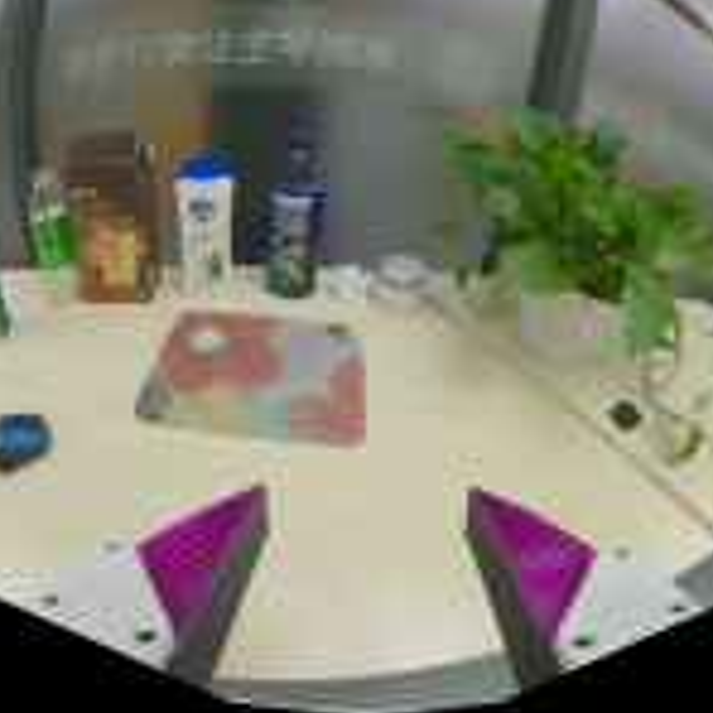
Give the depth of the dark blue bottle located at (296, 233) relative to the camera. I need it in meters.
0.55 meters

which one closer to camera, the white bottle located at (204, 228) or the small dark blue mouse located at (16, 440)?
the small dark blue mouse

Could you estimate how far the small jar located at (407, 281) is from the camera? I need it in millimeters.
586 millimeters

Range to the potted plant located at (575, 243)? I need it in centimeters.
45 centimeters

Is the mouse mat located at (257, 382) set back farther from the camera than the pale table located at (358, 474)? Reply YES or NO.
YES

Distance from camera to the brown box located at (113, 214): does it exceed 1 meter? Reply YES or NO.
NO

